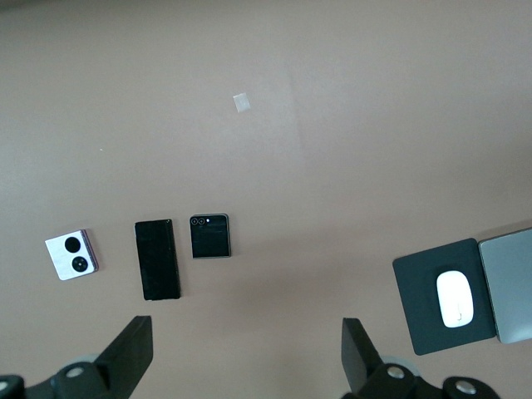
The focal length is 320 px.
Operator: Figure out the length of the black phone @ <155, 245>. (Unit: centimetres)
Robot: 15.5
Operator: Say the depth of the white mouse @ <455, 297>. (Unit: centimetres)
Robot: 60.5
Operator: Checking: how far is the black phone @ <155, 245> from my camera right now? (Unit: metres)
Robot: 0.618
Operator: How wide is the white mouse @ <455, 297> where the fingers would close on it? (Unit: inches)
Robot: 2.4
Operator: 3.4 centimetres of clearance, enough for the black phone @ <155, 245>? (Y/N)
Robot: N
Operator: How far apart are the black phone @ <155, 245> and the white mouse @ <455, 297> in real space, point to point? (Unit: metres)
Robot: 0.578
